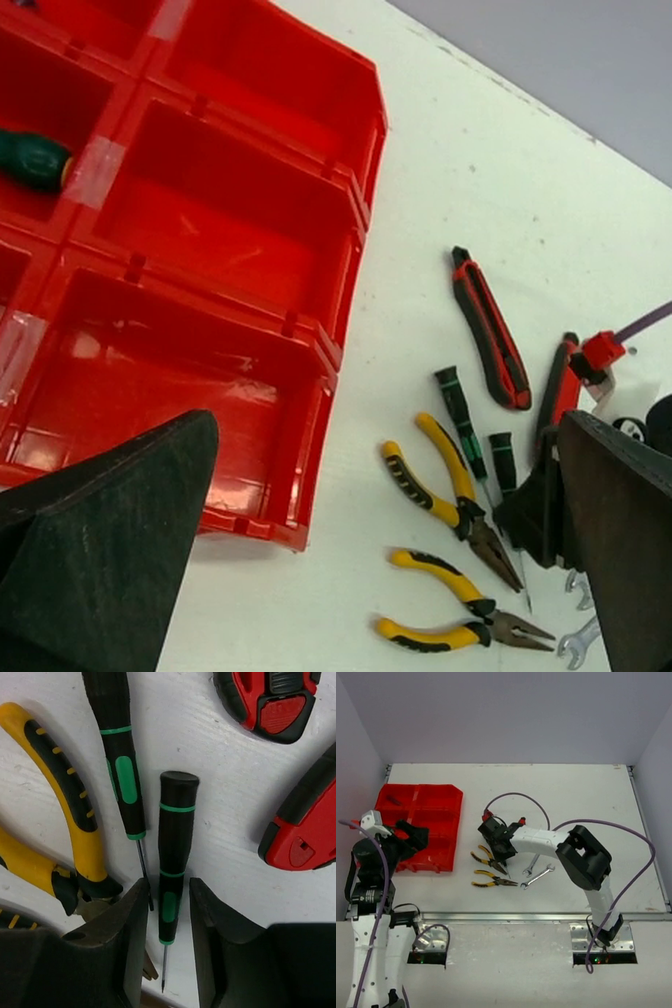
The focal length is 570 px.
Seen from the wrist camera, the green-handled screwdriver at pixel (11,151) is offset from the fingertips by 223 mm left.
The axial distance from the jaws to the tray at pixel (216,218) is 258 mm.
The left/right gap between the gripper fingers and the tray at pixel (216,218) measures 133 mm left.
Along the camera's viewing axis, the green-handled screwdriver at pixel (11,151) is 324 mm out.
